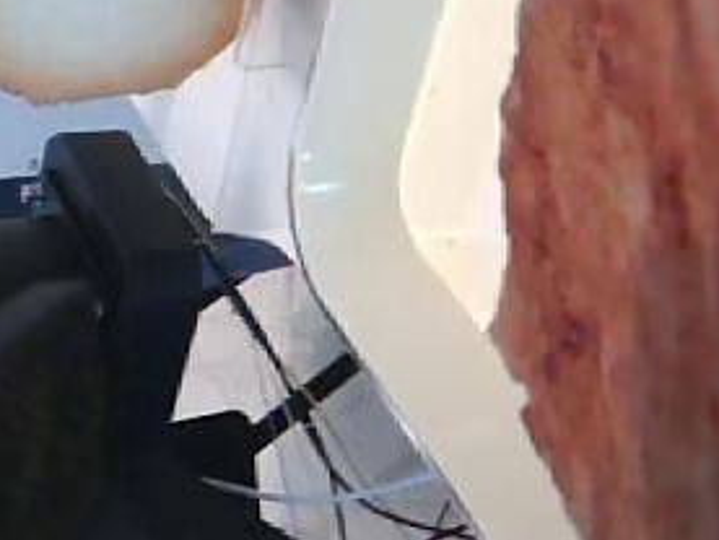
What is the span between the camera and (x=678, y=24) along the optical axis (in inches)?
4.87

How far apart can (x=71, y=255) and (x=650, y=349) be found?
1.223ft

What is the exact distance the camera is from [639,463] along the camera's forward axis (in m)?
0.128

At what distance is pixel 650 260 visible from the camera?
12.6cm

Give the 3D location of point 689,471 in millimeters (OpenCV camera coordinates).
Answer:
(32, 20, 125)

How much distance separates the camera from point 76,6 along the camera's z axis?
305mm

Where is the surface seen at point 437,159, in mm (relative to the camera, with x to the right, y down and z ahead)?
(18, -25, 292)

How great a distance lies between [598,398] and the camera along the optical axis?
0.445 ft

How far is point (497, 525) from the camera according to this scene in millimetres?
252

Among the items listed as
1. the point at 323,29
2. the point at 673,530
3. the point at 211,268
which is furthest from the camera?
the point at 211,268

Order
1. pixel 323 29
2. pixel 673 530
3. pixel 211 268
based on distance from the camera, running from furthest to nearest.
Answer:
pixel 211 268, pixel 323 29, pixel 673 530

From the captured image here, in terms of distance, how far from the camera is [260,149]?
318mm

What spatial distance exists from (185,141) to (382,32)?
15.1 cm

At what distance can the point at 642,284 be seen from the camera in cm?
12.7

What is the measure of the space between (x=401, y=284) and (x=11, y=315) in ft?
0.609

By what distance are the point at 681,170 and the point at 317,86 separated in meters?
0.171

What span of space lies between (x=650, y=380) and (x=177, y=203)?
36.6 centimetres

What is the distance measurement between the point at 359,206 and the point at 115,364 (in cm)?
19.1

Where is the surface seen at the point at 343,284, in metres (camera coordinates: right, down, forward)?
(-0.004, 0.003, 0.298)

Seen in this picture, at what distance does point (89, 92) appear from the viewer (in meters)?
0.323

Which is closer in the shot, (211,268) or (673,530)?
(673,530)
